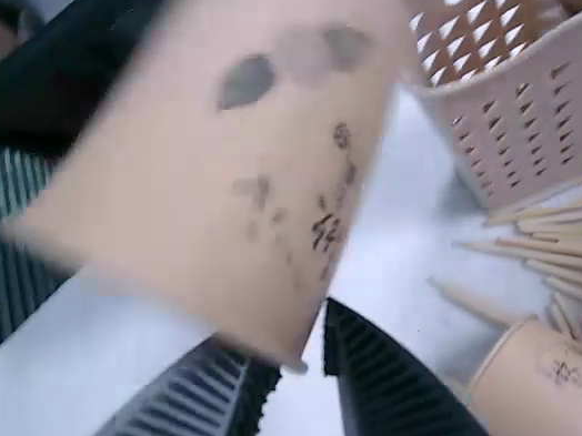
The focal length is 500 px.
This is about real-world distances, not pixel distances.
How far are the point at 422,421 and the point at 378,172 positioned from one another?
316mm

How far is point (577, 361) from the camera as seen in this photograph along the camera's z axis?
0.24 meters

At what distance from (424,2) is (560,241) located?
0.16 m

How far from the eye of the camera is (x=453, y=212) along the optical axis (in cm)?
34.7

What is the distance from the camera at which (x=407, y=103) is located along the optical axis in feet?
1.30

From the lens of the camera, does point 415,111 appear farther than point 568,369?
Yes

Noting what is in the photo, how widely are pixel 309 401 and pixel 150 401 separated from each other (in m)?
0.29

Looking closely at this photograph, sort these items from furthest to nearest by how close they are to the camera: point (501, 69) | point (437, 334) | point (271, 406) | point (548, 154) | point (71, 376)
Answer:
1. point (71, 376)
2. point (271, 406)
3. point (437, 334)
4. point (548, 154)
5. point (501, 69)

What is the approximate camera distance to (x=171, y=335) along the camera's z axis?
45.7 centimetres

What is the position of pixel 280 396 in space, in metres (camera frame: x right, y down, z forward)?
(-0.008, 0.133, 0.372)

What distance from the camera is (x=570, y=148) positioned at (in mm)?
279

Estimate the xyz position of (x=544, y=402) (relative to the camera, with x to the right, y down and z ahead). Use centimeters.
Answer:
(11.8, 8.6, 22.9)

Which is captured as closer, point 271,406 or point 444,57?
point 444,57

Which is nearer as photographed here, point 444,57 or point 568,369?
point 568,369

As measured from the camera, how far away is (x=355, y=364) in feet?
0.34

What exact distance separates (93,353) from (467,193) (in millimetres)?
387

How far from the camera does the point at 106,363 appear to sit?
0.49 m

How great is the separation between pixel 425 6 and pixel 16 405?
557mm

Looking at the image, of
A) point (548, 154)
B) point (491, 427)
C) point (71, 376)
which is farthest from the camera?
point (71, 376)

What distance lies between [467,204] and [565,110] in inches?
4.27

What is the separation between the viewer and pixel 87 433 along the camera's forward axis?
0.47 m

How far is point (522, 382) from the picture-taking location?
0.23m

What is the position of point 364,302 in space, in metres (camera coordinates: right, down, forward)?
(0.054, 0.061, 0.361)
